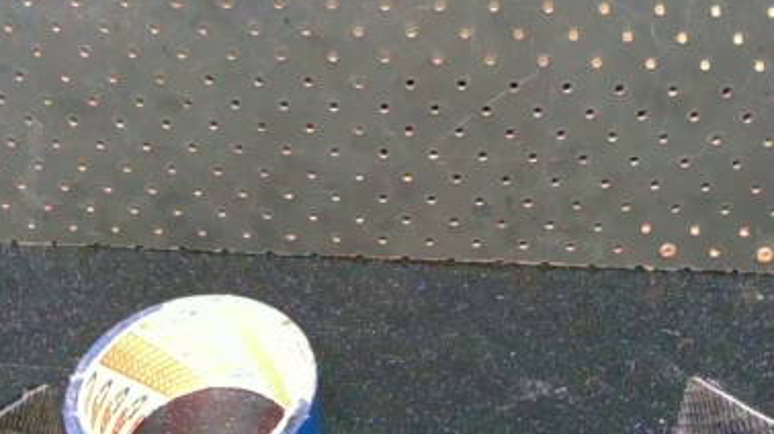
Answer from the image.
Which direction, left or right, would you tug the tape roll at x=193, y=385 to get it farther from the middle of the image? left
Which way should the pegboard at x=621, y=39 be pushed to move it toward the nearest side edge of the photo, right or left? right
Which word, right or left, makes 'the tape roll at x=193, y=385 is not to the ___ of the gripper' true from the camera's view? right
